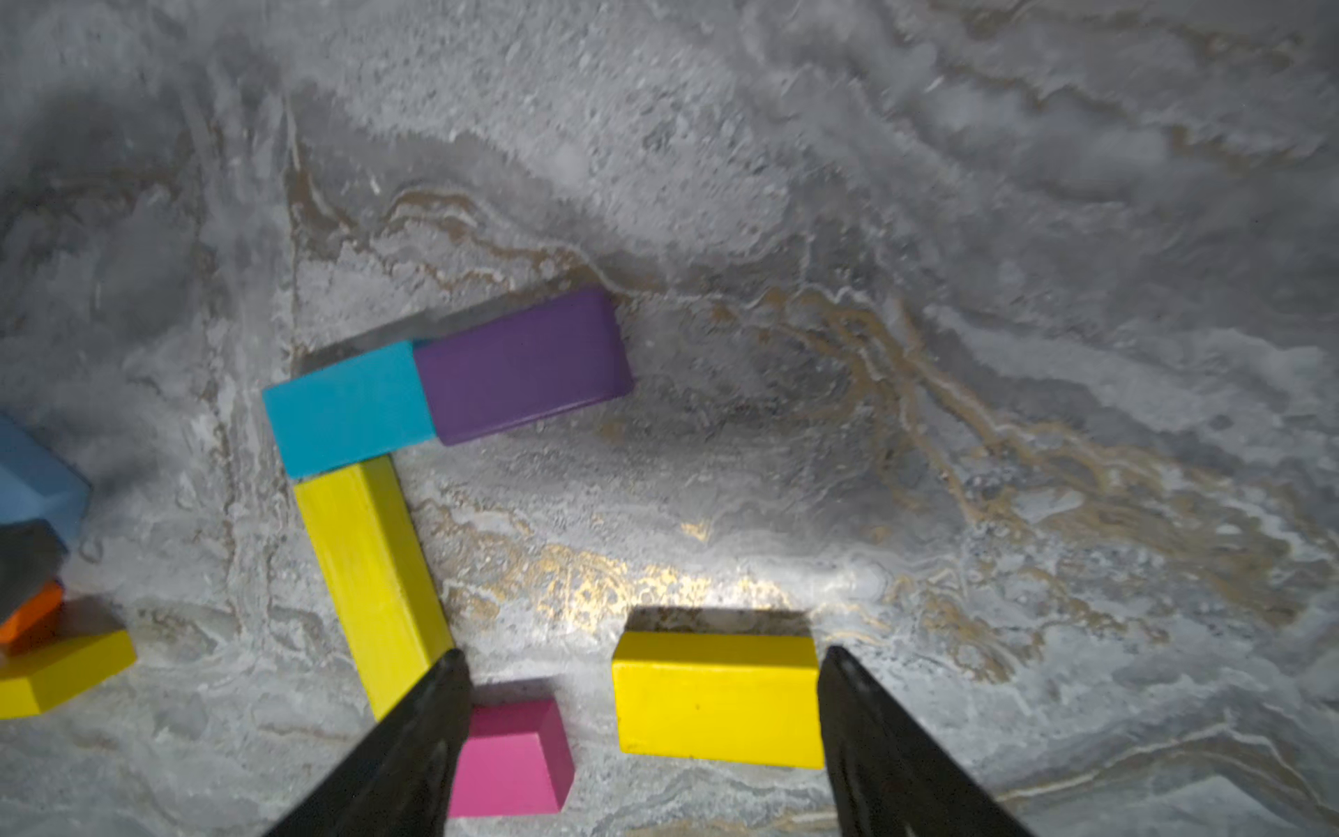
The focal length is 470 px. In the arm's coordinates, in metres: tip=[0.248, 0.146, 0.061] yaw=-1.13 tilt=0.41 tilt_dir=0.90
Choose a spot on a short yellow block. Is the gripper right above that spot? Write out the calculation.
Short yellow block: pixel (718, 699)
Spot straight below the gripper: (687, 559)
Error right in the image ~ 0.012 m
Error up in the image ~ -0.034 m
Image right, in the arm's axes = (cos(yaw), sin(yaw)) = (cos(-1.13), sin(-1.13)) = (0.427, -0.904)
Image up, in the arm's axes = (-sin(yaw), cos(yaw)) = (0.904, 0.427)
Move = error right * image right + error up * image up = 0.012 * (0.427, -0.904) + (-0.034) * (0.904, 0.427) = (-0.026, -0.025) m
New position = tip + move = (0.248, 0.146) + (-0.026, -0.025) = (0.222, 0.121) m
Distance to move = sqrt((-0.026)**2 + (-0.025)**2) = 0.036 m
Lined up (within 0.02 m)? 0.036 >= 0.02, so no
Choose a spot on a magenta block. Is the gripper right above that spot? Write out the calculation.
Magenta block: pixel (511, 757)
Spot straight below the gripper: (687, 559)
Error right in the image ~ -0.057 m
Error up in the image ~ -0.064 m
Image right, in the arm's axes = (cos(yaw), sin(yaw)) = (cos(-1.13), sin(-1.13)) = (0.427, -0.904)
Image up, in the arm's axes = (-sin(yaw), cos(yaw)) = (0.904, 0.427)
Move = error right * image right + error up * image up = -0.057 * (0.427, -0.904) + (-0.064) * (0.904, 0.427) = (-0.082, 0.024) m
New position = tip + move = (0.248, 0.146) + (-0.082, 0.024) = (0.166, 0.170) m
Distance to move = sqrt((-0.082)**2 + 0.024**2) = 0.085 m
Lined up (within 0.02 m)? 0.085 >= 0.02, so no
